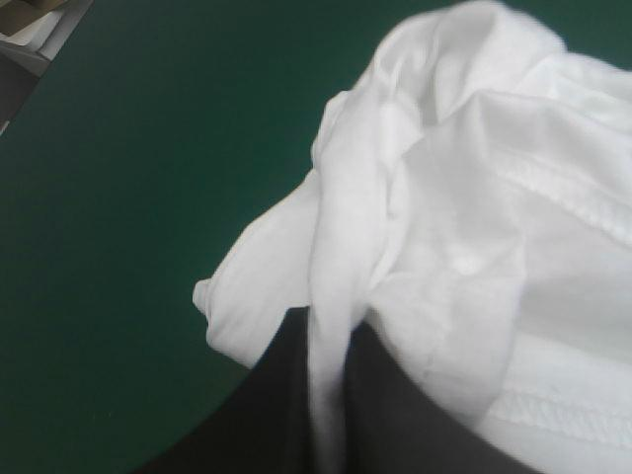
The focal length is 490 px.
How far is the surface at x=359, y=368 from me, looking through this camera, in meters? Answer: roughly 0.088 m
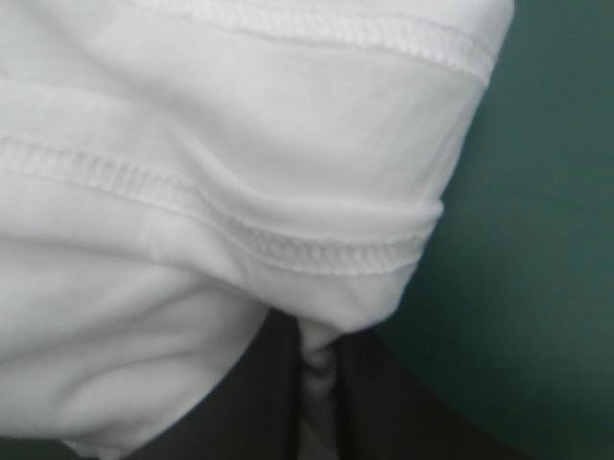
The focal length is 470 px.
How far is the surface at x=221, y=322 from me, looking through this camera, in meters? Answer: roughly 0.107 m
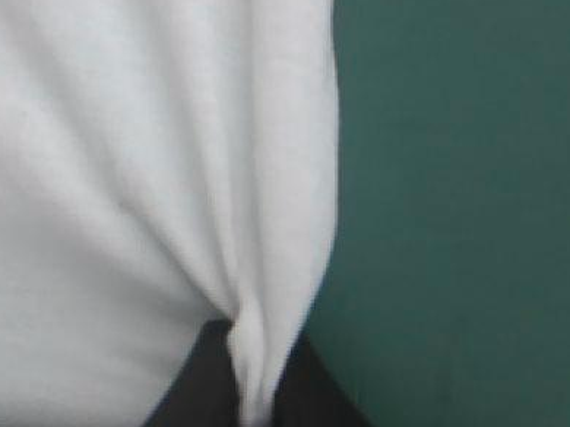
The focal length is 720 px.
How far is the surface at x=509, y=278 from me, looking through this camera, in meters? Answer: roughly 0.189 m
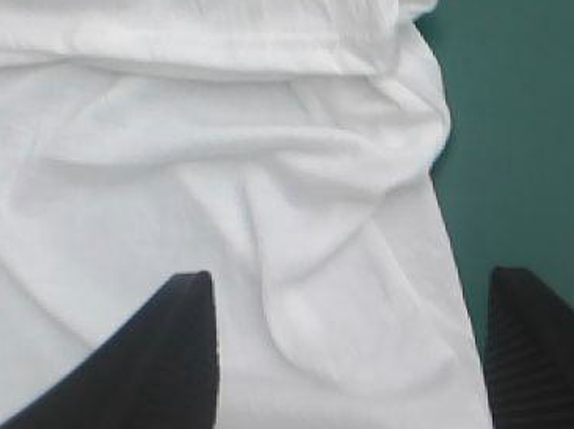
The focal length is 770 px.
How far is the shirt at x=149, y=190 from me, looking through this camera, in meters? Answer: roughly 0.378 m
